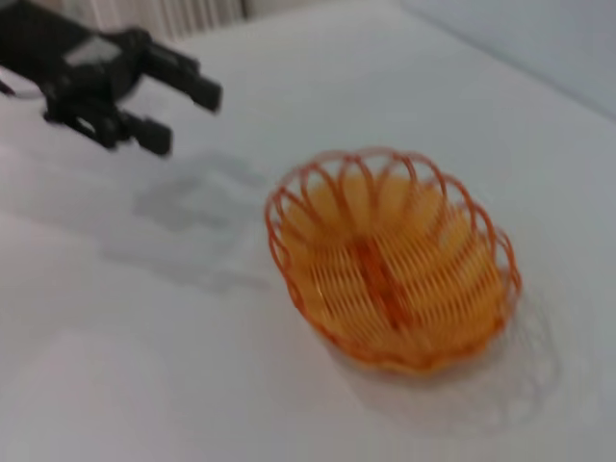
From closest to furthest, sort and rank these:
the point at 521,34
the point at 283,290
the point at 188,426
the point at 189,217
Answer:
1. the point at 188,426
2. the point at 283,290
3. the point at 189,217
4. the point at 521,34

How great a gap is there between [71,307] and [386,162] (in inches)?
9.75

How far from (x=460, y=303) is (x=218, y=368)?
0.138 metres

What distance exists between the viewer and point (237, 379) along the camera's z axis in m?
0.312

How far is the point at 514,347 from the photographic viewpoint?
0.314m

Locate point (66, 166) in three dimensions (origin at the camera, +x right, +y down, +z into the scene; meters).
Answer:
(-0.206, -0.055, 0.490)

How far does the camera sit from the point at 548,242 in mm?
374

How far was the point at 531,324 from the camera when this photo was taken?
32.5 cm

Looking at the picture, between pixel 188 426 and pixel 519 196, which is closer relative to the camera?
pixel 188 426

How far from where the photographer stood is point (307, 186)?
0.393m

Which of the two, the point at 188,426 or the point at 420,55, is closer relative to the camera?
the point at 188,426

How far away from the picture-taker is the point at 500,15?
56.0 centimetres

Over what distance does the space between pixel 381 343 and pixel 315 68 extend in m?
0.365

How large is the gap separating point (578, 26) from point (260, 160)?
0.926ft

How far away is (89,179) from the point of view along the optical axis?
0.472 m

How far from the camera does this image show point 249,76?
0.595 meters

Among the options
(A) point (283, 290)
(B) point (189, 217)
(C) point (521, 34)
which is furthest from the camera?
(C) point (521, 34)

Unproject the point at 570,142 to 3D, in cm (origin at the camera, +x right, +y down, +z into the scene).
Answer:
(19.9, -7.0, 45.7)

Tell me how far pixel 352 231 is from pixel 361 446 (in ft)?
0.465

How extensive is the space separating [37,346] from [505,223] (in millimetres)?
301

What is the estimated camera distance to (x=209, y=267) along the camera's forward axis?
0.380 metres

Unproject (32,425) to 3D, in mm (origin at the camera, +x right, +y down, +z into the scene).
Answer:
(-144, 99, 301)

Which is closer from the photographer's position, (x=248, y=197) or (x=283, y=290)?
(x=283, y=290)
